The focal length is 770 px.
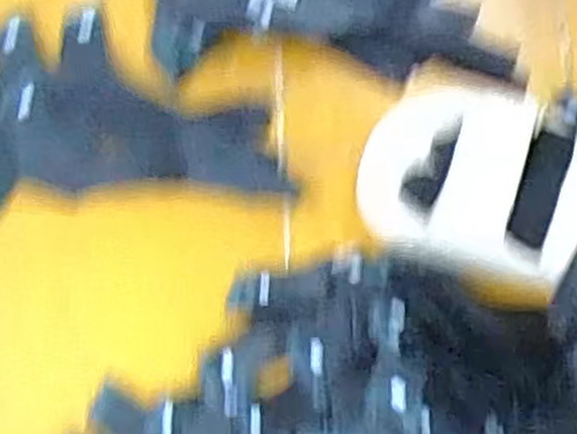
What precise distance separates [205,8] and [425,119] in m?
0.158

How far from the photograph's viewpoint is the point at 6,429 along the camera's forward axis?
443 mm

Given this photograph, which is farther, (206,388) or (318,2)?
(318,2)

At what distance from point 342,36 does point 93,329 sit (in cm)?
24.6

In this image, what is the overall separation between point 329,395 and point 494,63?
0.251m

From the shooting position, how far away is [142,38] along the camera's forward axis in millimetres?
503

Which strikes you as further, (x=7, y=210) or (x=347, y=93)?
(x=347, y=93)

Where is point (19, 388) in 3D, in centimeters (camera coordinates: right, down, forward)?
(-15.8, 10.1, 45.0)

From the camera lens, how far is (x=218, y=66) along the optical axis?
0.496 metres

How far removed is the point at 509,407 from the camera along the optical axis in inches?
18.05

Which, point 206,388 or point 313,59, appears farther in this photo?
point 313,59

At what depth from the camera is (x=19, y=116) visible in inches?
18.49

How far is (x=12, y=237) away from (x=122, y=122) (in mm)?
98

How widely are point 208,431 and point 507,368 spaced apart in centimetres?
18.2

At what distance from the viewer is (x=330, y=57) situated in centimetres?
50.7

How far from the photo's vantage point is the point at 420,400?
1.469 ft

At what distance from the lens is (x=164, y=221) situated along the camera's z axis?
0.487 metres

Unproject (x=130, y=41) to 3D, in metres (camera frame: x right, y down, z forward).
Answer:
(-0.103, -0.115, 0.503)

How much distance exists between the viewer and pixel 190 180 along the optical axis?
49.0cm

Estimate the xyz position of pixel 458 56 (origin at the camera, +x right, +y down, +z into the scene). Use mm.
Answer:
(116, -110, 524)

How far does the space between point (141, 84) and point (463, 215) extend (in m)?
0.221
